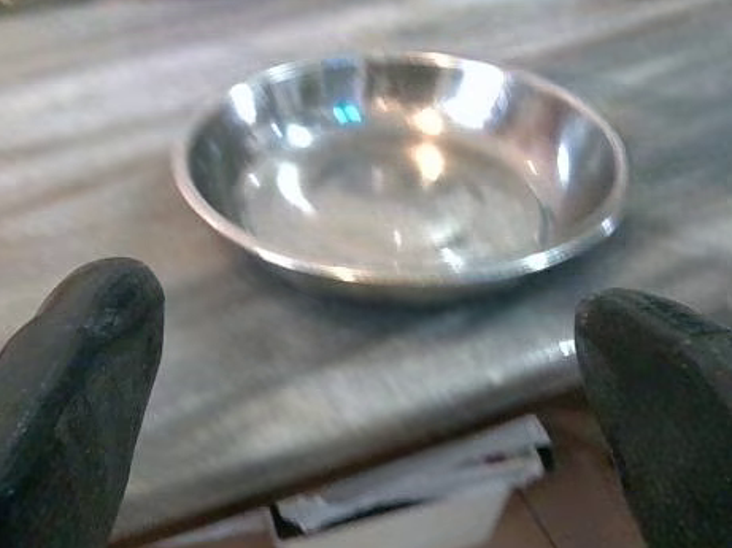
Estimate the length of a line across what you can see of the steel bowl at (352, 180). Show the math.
True span ≈ 15.4 cm
Opposite edges: (181, 190), (626, 166)
Apparent span = √((626 − 181)² + (190 − 166)²) = 446 px
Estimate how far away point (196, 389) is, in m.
0.179
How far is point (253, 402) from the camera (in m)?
0.175
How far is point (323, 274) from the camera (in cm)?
19.0
